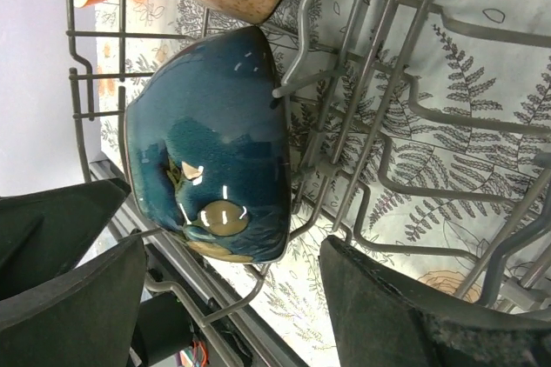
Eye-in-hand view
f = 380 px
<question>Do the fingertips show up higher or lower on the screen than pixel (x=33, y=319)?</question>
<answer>higher</answer>
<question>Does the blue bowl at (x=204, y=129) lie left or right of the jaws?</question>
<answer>left</answer>
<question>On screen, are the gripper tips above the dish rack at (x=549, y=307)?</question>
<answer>yes</answer>
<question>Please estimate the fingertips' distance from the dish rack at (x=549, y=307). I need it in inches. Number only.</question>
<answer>5.0</answer>
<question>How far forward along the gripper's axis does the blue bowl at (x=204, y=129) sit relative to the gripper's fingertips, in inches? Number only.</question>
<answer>1.4</answer>
